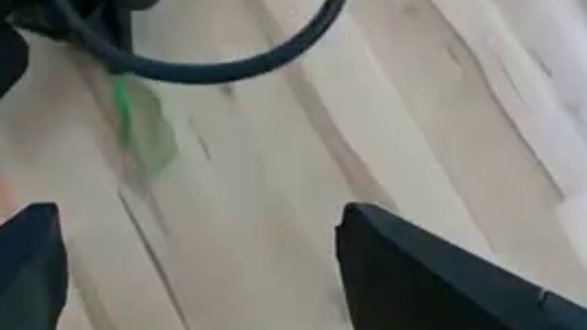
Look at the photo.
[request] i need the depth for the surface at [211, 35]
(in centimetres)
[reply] 41.8
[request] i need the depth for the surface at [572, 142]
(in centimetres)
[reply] 46.3
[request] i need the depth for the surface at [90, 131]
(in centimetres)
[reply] 38.6
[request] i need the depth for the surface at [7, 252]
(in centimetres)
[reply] 8.1
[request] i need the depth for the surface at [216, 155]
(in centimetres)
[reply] 40.3
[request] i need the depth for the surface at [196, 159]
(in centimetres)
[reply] 39.9
